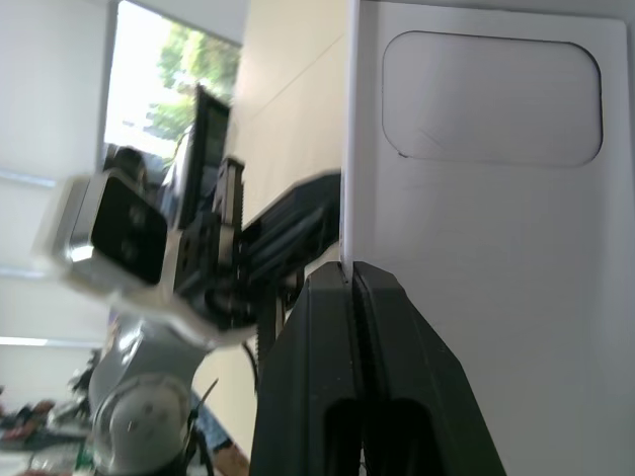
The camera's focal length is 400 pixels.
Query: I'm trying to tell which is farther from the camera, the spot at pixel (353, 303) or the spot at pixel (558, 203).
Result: the spot at pixel (558, 203)
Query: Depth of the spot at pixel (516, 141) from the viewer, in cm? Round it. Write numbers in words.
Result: eleven centimetres
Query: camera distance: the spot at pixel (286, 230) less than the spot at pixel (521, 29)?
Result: no
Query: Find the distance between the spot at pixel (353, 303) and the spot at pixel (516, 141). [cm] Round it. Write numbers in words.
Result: seven centimetres
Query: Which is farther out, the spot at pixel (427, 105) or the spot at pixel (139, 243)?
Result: the spot at pixel (139, 243)
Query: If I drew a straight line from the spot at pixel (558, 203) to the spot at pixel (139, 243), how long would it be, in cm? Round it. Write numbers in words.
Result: fifteen centimetres
